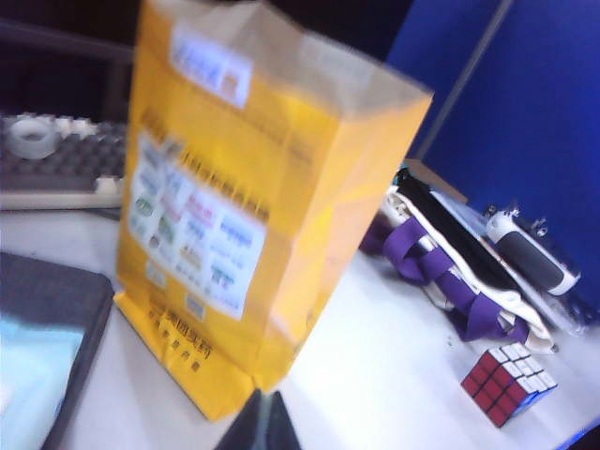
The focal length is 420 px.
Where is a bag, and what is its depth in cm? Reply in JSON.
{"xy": [272, 136], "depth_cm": 21.0}
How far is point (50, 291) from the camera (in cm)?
35.6
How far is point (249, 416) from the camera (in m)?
0.084
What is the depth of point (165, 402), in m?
0.339
